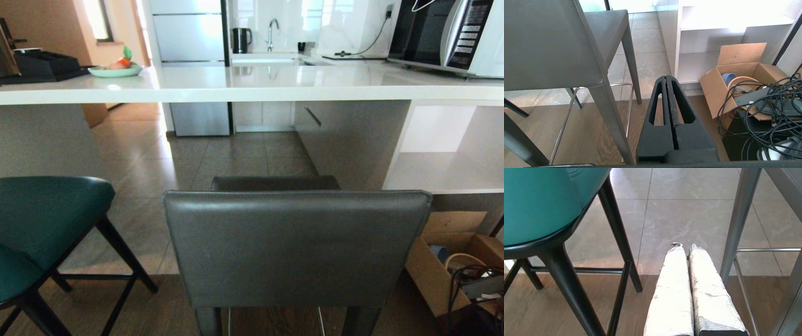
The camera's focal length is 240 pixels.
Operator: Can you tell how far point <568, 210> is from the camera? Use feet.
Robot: 1.1
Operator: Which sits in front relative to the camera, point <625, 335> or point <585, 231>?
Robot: point <625, 335>
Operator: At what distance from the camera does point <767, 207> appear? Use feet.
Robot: 4.4
